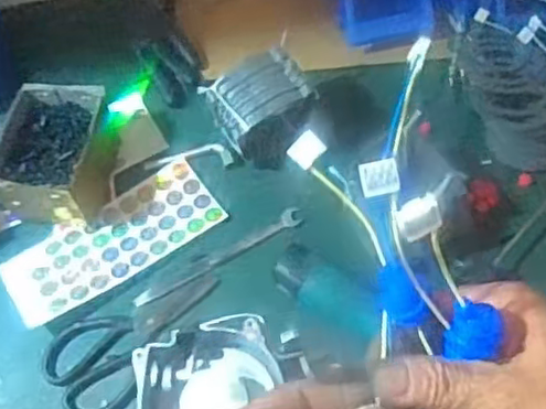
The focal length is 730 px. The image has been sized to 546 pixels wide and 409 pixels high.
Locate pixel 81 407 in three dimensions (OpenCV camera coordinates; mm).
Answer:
(-199, 210, 779)

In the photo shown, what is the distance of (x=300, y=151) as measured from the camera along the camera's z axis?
1.238ft

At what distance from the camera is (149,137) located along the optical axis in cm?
92.5

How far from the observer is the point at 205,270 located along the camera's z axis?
831 millimetres

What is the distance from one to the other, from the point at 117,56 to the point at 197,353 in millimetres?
486

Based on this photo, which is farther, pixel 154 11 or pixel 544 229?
pixel 154 11

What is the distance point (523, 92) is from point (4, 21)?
658mm

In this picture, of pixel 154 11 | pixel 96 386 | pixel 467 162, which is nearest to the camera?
pixel 96 386

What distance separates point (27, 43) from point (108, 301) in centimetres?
35.8

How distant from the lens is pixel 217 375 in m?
0.595

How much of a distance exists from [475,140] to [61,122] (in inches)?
19.61

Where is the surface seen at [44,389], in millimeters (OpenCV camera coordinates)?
(-239, 194, 786)

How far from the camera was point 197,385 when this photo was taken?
0.585 m

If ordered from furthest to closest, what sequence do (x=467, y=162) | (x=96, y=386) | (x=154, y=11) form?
(x=154, y=11)
(x=467, y=162)
(x=96, y=386)

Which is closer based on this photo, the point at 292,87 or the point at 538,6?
the point at 292,87

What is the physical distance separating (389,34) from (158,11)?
1.017 ft

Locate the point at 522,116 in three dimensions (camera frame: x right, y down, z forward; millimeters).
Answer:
(304, -108, 870)

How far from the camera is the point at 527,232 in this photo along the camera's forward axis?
0.823 metres

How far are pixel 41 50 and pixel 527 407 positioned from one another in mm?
790

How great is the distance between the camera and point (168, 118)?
3.070 ft

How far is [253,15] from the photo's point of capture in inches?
38.49

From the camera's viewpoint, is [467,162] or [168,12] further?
[168,12]

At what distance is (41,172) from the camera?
83.3cm
